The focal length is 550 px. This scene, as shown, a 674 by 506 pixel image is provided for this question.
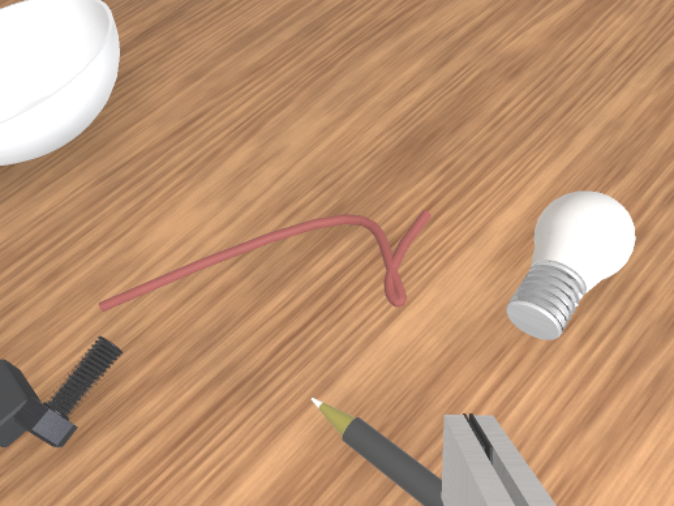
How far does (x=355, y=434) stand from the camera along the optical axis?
0.780ft

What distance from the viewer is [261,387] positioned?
27.3 cm

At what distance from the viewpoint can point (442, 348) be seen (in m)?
0.268

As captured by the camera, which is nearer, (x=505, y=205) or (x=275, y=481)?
(x=275, y=481)

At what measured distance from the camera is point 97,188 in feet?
1.288

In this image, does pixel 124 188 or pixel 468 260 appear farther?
pixel 124 188

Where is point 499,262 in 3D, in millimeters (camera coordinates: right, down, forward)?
(86, 5, 291)

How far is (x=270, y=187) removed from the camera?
0.359 m

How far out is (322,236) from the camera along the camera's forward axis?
0.325 meters

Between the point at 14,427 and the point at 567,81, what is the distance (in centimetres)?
38.4

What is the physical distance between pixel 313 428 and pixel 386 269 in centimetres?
9.2

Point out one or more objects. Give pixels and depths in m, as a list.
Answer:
- bowl (13, 78): 0.480 m
- marker (387, 458): 0.229 m
- bolt (55, 412): 0.266 m
- bulb (570, 260): 0.243 m

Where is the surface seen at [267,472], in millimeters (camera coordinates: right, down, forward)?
(-31, 99, 247)

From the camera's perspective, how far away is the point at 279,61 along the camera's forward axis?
1.458 feet

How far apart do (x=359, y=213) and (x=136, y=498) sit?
19.0 cm

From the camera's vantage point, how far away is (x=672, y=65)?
355mm

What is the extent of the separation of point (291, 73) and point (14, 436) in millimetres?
308
